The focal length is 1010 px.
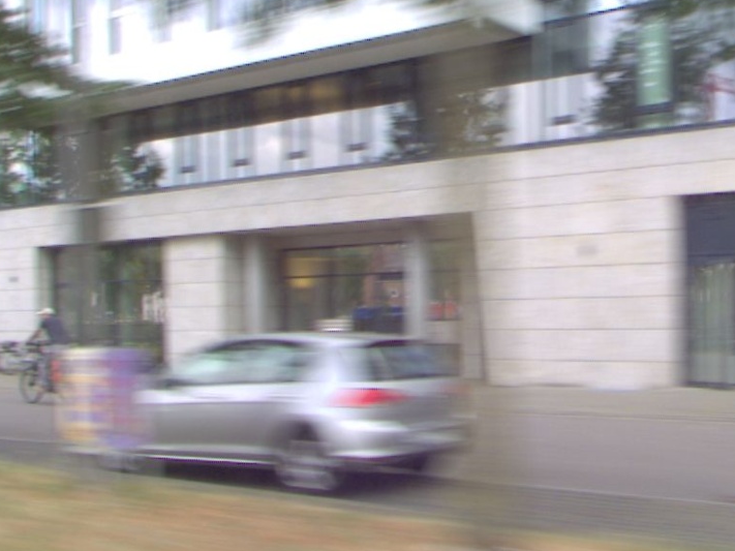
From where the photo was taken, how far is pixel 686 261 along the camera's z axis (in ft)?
61.4

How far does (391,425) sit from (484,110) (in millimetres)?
3828

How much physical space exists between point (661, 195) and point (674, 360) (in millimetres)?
3034

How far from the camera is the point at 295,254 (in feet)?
96.5

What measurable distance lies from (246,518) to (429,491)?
2.29m

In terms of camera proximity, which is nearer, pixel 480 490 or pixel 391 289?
pixel 480 490

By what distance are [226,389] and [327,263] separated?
66.7 feet

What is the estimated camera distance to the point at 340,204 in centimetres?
2430

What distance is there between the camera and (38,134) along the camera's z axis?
11.6m

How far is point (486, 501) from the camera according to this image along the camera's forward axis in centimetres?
576

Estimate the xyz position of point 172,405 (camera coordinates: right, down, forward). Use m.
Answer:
(-1.90, 1.25, 10.41)

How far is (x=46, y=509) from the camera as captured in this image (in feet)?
27.3

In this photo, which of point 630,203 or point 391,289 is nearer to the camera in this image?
point 630,203

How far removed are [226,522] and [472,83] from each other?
3594 mm

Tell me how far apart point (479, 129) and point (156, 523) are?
3.68 m

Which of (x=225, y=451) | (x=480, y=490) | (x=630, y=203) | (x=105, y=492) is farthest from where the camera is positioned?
(x=630, y=203)

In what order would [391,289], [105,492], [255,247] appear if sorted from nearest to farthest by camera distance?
[105,492]
[255,247]
[391,289]

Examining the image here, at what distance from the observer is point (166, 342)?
31851mm

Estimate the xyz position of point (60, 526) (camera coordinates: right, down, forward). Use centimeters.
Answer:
(-215, 172, 752)

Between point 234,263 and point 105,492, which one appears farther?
point 234,263

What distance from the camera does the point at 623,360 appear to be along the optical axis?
19.3 meters

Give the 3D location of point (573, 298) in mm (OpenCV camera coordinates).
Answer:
(4145, 433, 20057)

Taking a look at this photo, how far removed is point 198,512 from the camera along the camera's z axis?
7.94 m
